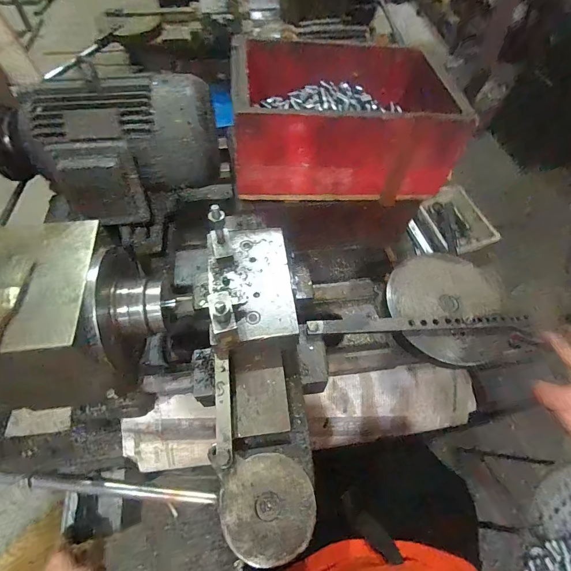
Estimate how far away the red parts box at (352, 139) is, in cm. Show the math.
Opposite edges: (234, 116), (476, 124)
Physical size ≈ 41.8 cm
Apparent size = √((476 - 234)² + (124 - 116)²) = 242 px
Focal length ≈ 340 px
Depth = focal length × physical size / apparent size = 340 × 41.8 / 242 = 58.7 cm
